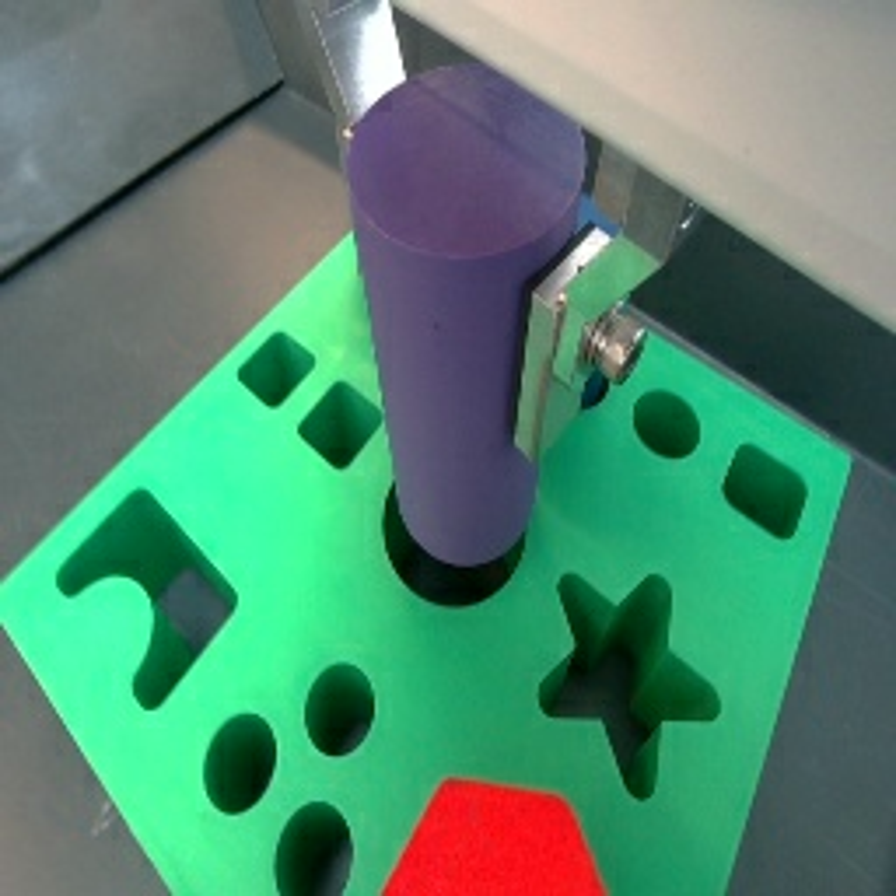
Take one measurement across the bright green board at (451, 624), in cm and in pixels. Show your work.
Actual size: about 24.6 cm
Edge pixels: (79, 510), (772, 723)
Size in the image = sqrt((772 - 79)^2 + (723 - 510)^2) = 725 px
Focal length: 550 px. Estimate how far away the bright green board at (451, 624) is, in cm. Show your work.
Depth = focal length * actual size / size in the image = 550 * 24.6 / 725 = 18.7 cm
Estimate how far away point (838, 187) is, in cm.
6.1
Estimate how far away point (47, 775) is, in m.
0.211
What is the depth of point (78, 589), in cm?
20.4
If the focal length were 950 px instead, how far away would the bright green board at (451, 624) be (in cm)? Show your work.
Depth = focal length * actual size / size in the image = 950 * 24.6 / 725 = 32.2 cm
